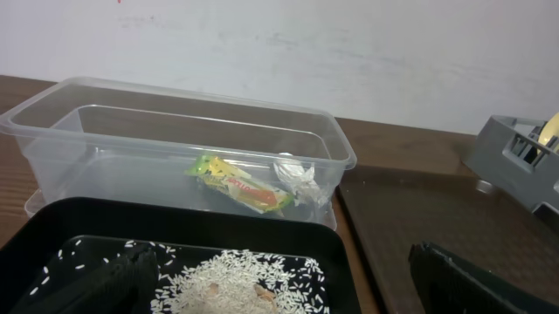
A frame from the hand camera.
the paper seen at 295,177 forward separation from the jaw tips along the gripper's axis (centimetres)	17
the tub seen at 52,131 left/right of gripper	left
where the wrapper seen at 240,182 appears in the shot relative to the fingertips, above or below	above
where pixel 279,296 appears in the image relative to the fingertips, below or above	below
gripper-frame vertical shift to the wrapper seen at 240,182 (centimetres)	down 7
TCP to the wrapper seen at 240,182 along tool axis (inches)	7
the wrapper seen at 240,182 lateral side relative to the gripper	left
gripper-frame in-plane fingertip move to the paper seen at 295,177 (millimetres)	right 14, down 67
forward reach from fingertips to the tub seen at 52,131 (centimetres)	14
